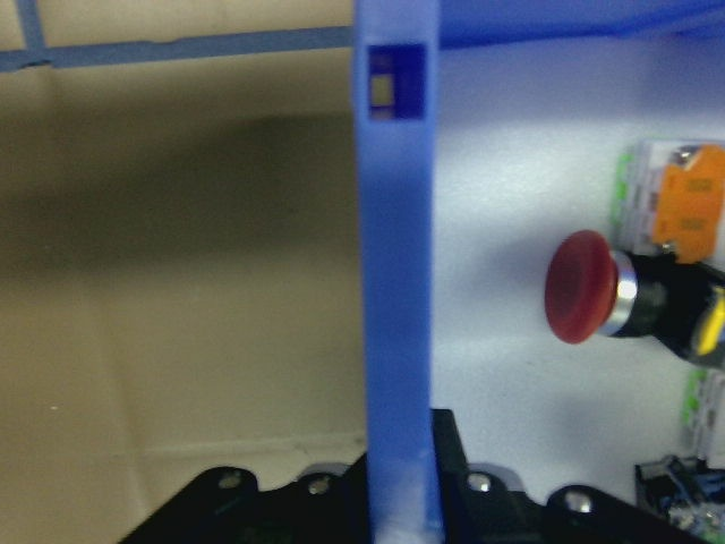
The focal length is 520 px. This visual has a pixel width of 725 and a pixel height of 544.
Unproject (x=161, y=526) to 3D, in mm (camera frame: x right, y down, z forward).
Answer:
(-39, 48, 99)

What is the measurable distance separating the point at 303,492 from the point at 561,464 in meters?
0.153

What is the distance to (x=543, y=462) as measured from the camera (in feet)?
0.732

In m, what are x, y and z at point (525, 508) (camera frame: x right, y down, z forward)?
(0.032, 0.047, 0.105)

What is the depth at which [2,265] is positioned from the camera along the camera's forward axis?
0.833 feet

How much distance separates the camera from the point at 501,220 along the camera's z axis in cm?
19.3

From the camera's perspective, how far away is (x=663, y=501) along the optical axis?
0.206 m

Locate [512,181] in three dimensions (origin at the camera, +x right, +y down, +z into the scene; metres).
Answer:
(0.053, -0.033, 0.189)

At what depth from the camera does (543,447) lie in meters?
0.220

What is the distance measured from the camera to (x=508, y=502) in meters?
0.103

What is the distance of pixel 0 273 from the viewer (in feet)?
0.837

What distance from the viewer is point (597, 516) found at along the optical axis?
0.100m

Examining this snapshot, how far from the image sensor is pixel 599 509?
102mm
